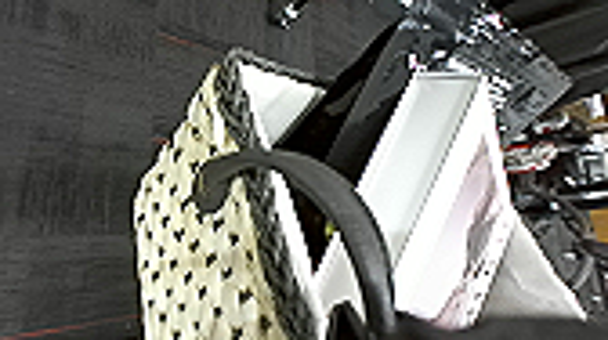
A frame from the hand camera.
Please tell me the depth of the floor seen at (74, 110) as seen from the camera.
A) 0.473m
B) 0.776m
B) 0.776m
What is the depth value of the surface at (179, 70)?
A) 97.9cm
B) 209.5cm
A) 97.9cm
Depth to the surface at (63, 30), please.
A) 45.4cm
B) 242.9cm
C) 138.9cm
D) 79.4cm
D) 79.4cm
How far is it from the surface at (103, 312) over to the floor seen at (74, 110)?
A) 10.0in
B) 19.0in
B) 19.0in
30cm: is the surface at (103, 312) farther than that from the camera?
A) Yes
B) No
A) Yes
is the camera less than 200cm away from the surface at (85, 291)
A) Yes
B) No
A) Yes
